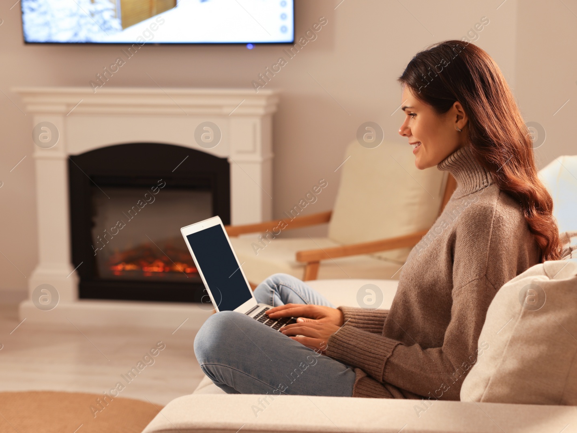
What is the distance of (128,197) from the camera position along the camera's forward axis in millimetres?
3204

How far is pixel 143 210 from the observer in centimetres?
323

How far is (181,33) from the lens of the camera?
10.1ft

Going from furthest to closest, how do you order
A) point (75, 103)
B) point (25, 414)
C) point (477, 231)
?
point (75, 103)
point (25, 414)
point (477, 231)

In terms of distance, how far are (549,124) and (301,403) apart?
2439 mm

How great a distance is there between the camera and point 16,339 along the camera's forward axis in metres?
2.86

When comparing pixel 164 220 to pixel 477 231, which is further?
pixel 164 220

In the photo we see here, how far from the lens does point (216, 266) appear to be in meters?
1.53

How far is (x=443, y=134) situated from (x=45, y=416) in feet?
5.59

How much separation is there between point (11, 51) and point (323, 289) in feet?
8.10

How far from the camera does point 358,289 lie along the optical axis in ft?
6.16

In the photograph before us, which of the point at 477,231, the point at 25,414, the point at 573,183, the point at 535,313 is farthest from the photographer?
the point at 25,414

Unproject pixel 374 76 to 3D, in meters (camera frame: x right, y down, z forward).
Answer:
(0.46, -0.75, 3.11)

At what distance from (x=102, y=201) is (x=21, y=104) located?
0.74 m

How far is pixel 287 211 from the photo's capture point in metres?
3.26

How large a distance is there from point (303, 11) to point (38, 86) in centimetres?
156

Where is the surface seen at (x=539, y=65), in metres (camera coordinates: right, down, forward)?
(1.24, -0.74, 2.84)

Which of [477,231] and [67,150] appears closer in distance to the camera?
[477,231]

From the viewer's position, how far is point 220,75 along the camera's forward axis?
10.4 ft

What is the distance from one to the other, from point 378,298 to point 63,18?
7.87 feet

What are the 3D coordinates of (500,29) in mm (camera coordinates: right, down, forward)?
(1091, -957, 2964)

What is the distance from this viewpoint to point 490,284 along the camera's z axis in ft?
3.29

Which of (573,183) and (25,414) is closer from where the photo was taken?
(573,183)
